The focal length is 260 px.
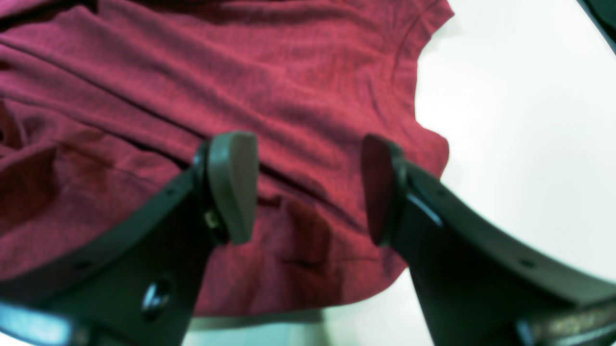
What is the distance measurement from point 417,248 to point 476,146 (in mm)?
138

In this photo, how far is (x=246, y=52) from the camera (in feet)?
0.628

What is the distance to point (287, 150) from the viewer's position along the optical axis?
0.161 metres

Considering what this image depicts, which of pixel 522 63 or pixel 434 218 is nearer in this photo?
pixel 434 218

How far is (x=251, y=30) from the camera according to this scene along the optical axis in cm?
19.9

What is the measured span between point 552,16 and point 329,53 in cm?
24.6

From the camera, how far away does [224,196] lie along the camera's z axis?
0.082m

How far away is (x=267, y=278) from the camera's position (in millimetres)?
129

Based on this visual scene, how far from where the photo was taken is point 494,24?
9.56 inches

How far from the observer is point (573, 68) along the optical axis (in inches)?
8.93

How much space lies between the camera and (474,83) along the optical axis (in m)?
0.208

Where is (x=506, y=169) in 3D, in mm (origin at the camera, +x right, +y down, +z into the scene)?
(132, -3, 175)

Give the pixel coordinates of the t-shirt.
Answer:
(288, 71)

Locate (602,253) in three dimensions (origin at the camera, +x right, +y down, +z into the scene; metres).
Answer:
(0.178, 0.049, 0.157)

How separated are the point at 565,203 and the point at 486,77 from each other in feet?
0.356

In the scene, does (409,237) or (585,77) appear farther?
(585,77)

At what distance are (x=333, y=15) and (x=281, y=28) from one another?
0.140 feet
